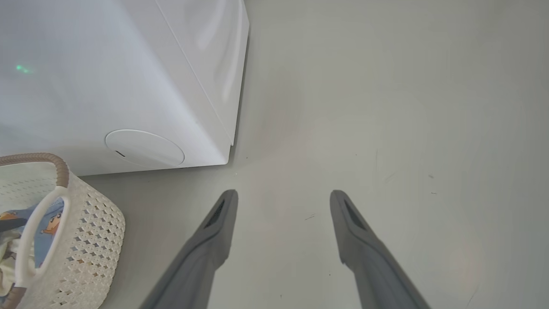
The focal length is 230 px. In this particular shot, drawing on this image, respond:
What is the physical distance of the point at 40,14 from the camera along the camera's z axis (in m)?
0.17

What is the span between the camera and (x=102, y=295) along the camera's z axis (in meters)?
0.31

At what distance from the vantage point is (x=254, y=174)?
382 millimetres

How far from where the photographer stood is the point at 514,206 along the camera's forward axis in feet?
0.96

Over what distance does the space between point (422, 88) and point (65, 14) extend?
19.22 inches

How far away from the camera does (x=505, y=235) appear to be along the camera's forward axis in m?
0.28

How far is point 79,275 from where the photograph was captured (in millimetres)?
270

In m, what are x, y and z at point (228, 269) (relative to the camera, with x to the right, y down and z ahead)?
(-0.061, 0.155, 0.313)

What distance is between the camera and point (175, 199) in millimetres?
385

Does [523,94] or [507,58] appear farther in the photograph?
[507,58]

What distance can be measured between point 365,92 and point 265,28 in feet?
1.05

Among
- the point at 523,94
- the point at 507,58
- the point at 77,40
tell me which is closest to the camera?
the point at 77,40

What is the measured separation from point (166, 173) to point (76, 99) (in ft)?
0.63

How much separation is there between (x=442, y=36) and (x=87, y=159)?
699mm

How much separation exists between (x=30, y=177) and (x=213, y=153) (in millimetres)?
280

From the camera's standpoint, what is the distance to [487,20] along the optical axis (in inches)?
18.84

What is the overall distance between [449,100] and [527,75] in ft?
0.52

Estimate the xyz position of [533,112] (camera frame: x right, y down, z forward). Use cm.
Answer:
(41.2, -6.7, 35.3)

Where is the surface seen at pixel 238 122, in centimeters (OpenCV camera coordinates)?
(-6.8, -5.9, 44.4)

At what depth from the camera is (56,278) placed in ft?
0.78

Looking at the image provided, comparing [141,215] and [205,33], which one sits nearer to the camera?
[205,33]

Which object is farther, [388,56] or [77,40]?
[388,56]

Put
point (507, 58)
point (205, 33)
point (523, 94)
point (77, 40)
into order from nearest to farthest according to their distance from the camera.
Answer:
point (77, 40) → point (205, 33) → point (523, 94) → point (507, 58)
